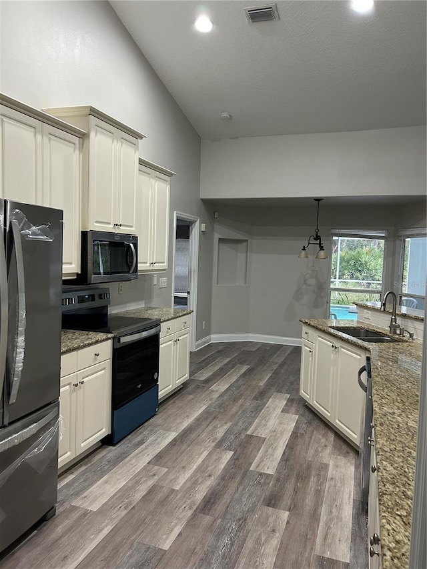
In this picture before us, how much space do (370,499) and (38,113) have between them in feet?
9.15

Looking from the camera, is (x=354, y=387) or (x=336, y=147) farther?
(x=336, y=147)

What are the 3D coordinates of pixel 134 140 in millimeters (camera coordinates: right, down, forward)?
(-706, -1286, 3613)

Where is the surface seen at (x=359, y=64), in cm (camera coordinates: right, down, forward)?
(150, -226, 416)

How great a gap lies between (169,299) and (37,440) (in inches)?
129

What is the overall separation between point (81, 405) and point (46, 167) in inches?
63.5

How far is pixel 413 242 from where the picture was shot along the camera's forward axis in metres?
6.02

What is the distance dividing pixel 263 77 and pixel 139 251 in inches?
97.7

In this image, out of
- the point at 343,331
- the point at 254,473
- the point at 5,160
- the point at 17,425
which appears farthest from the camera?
the point at 343,331

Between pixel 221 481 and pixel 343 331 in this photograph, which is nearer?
pixel 221 481

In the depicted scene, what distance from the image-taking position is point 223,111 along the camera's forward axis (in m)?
5.43

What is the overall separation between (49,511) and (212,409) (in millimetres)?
1978

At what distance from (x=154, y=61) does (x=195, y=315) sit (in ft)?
11.3

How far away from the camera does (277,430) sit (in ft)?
11.7

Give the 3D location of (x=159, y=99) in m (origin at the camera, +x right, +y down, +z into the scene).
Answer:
(-0.65, -2.22, 4.84)

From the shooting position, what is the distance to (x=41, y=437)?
7.00 feet

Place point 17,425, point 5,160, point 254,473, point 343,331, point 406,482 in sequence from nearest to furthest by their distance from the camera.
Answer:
point 406,482 < point 17,425 < point 5,160 < point 254,473 < point 343,331

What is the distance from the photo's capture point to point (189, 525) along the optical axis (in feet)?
7.45

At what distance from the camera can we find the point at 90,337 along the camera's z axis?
9.44 ft

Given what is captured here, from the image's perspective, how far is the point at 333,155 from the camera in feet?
18.2

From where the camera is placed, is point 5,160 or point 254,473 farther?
point 254,473

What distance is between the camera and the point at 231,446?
3.24 metres

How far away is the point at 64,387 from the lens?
2.55 metres
